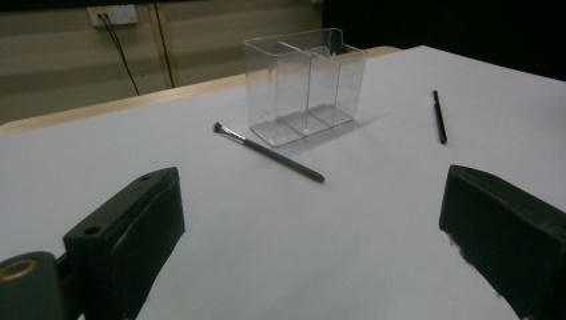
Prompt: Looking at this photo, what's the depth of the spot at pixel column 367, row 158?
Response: Roughly 12.0 in.

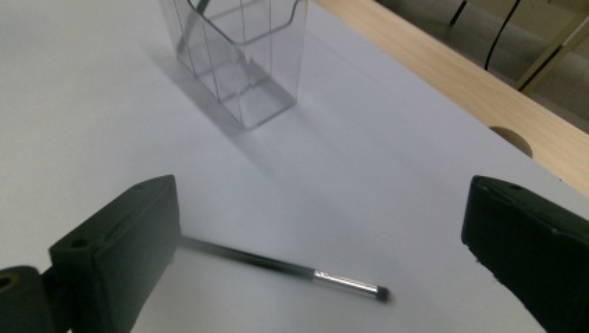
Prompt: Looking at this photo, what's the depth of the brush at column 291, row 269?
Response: Roughly 7.6 in.

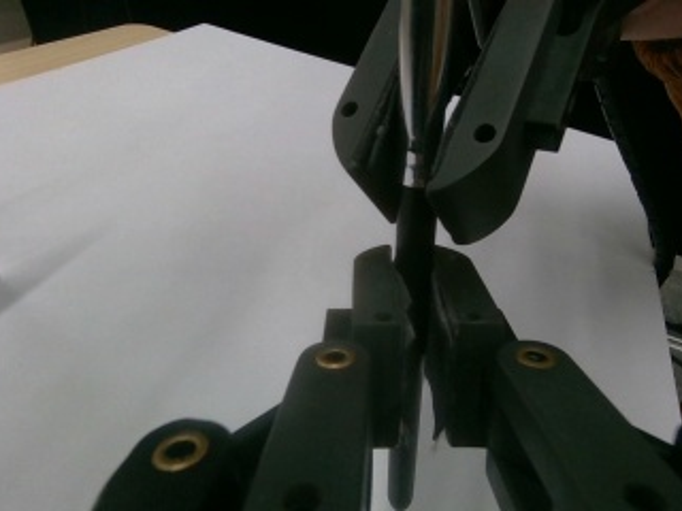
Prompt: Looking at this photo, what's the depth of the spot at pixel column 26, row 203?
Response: Roughly 10.5 in.

